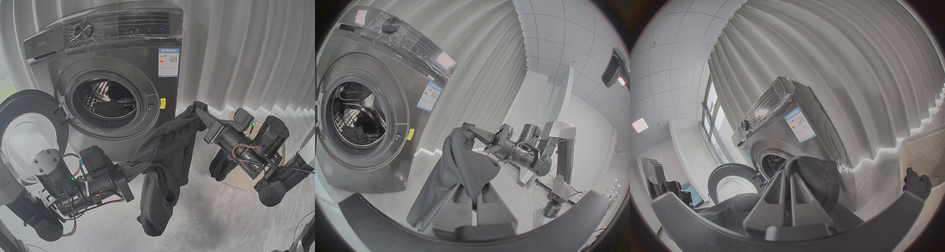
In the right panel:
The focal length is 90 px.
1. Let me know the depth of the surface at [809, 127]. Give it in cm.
26.9 centimetres, roughly.
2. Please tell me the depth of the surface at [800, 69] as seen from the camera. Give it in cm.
I'd estimate 58.9 centimetres.
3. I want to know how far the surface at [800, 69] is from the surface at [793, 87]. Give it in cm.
44.6 centimetres or so.
